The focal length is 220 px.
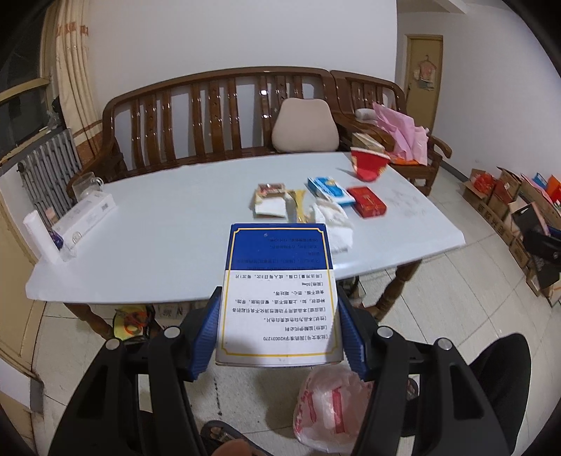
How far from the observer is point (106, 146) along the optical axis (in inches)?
39.10

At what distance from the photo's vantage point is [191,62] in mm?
1006

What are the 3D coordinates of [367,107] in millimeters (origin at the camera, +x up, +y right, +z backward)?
(1019, 703, -1387)

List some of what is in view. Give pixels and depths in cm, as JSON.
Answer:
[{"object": "blue-and-white box", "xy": [279, 291], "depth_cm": 10.5}]

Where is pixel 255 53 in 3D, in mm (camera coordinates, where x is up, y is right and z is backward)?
(1239, -159, -1065)

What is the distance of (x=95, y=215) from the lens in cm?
39.7

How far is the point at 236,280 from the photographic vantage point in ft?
0.356

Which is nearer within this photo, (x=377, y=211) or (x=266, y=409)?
(x=377, y=211)

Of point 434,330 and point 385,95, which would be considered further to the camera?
point 385,95

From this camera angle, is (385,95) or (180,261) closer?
(180,261)

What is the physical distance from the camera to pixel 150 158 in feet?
4.036

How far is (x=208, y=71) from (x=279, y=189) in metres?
1.305

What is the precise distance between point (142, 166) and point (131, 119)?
0.380m

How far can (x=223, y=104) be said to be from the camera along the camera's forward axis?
48.09 inches

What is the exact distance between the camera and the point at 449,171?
2064 millimetres

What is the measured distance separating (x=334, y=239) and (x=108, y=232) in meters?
0.483

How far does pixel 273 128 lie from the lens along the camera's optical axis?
124.5 centimetres

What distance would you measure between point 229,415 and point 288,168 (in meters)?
0.794
